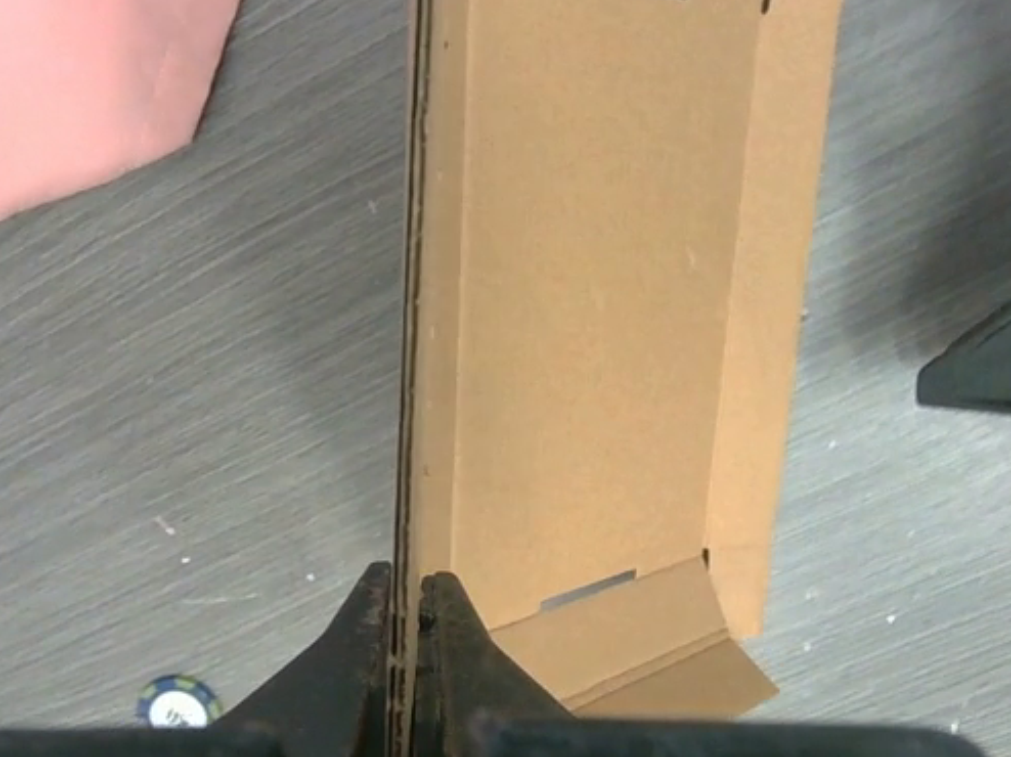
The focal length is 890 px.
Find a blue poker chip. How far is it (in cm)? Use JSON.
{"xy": [174, 704], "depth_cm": 40.4}
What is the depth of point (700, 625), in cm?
35.4
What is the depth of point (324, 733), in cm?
7.7
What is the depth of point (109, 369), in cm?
37.1
